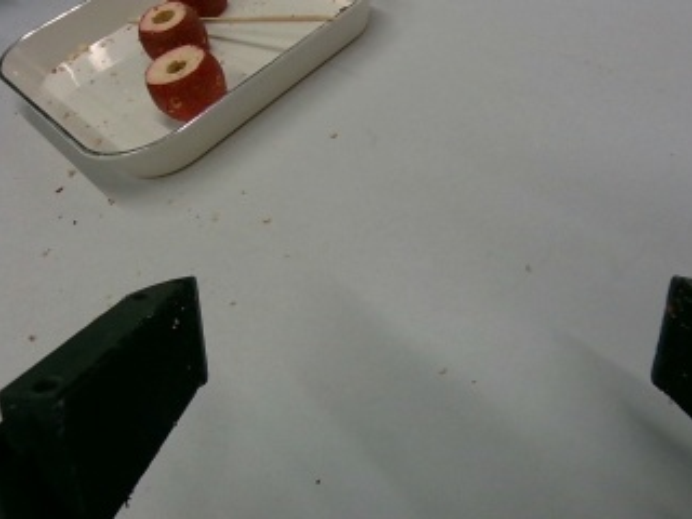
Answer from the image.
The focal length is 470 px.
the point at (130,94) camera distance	228 mm
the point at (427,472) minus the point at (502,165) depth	-47 mm
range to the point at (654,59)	164 mm
